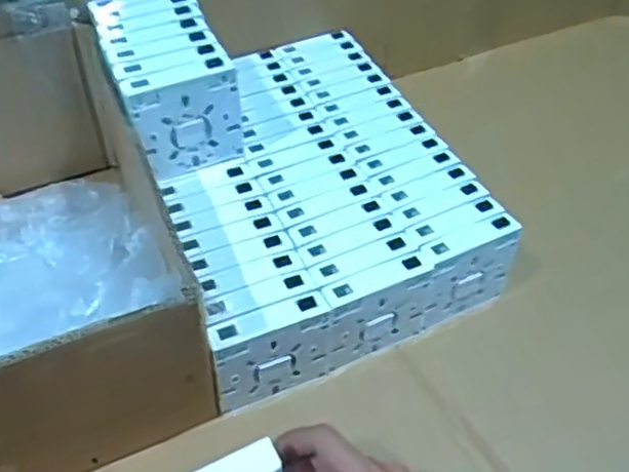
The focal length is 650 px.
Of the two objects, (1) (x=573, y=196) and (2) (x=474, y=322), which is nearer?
(2) (x=474, y=322)

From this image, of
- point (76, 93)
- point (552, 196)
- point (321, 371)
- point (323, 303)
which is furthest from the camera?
point (552, 196)

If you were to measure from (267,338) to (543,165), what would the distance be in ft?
2.375

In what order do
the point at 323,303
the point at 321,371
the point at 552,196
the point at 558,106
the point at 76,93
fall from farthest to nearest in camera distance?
1. the point at 552,196
2. the point at 558,106
3. the point at 76,93
4. the point at 321,371
5. the point at 323,303

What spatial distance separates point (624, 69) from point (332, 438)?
2.319 ft

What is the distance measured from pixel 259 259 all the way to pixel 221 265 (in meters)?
0.028

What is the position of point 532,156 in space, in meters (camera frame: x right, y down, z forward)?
(0.345, -0.126, 1.026)

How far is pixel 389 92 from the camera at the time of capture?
62.5 cm

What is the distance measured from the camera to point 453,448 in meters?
0.470

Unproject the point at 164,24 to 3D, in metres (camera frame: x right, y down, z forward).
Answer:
(-0.124, -0.175, 0.534)

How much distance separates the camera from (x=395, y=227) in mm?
505

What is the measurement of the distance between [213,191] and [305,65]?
20.3cm

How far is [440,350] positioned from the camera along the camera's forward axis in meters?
0.541

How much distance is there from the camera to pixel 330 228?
0.502 metres

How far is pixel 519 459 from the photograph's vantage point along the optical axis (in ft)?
1.533

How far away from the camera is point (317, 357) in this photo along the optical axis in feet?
1.591

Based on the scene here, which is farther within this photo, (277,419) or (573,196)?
(573,196)

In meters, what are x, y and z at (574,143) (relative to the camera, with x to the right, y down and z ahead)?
(0.389, -0.139, 0.970)

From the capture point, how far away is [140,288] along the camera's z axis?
0.417m

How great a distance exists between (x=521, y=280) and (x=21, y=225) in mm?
452

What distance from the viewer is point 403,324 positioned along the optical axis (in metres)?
0.516

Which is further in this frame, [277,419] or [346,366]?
[346,366]

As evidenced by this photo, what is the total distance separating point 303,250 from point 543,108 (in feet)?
2.036
